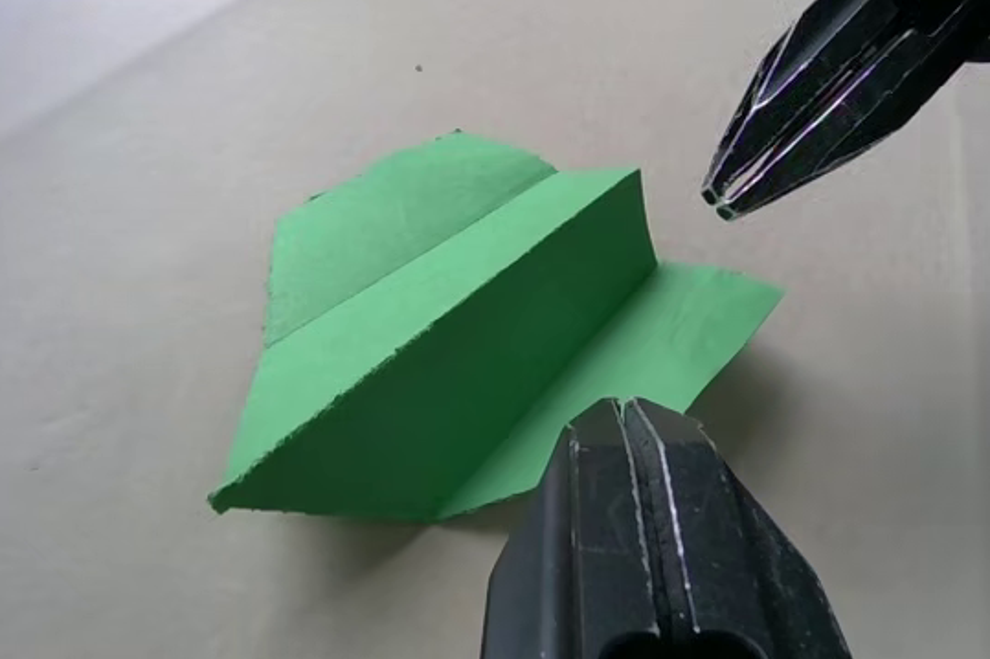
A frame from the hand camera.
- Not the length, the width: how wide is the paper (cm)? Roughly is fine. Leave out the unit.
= 10
